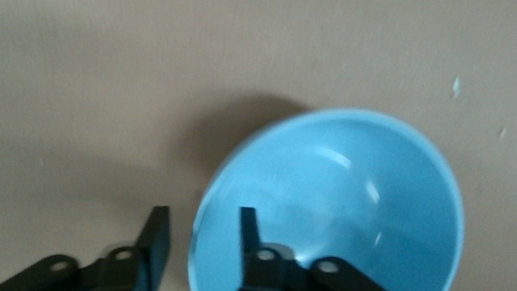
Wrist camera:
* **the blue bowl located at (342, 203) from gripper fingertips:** 8.5cm
